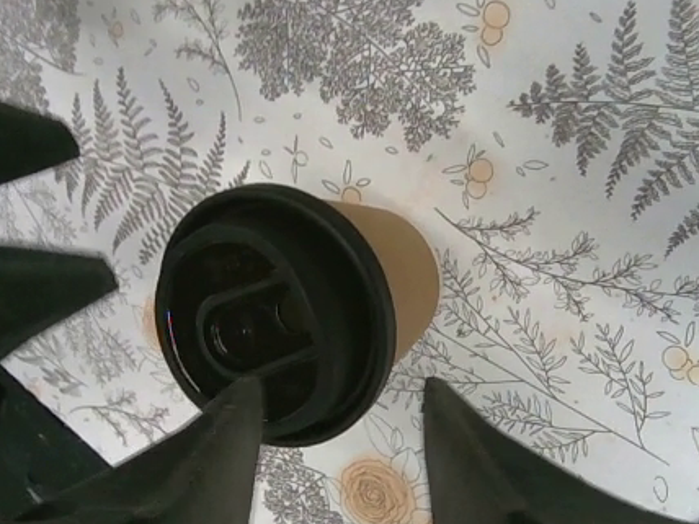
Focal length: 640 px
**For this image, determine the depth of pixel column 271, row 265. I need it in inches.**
7.8 inches

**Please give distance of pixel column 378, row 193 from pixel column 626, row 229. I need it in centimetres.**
10.5 centimetres

